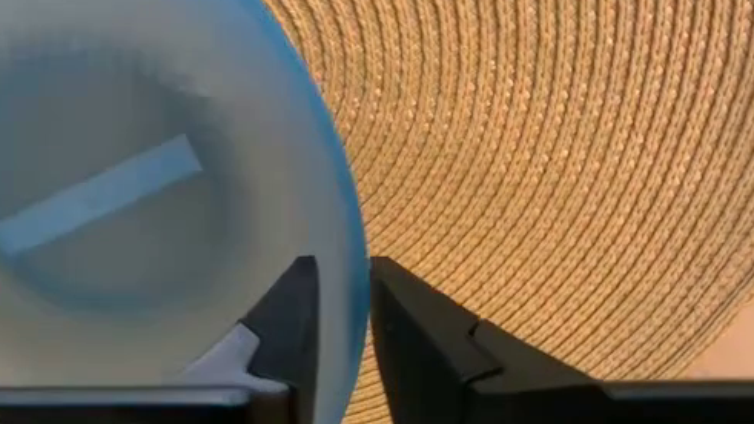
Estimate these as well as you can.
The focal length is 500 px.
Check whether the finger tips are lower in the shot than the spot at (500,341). Nope.
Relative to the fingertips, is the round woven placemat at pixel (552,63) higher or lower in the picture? Higher.
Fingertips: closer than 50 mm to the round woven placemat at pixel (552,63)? Nope.
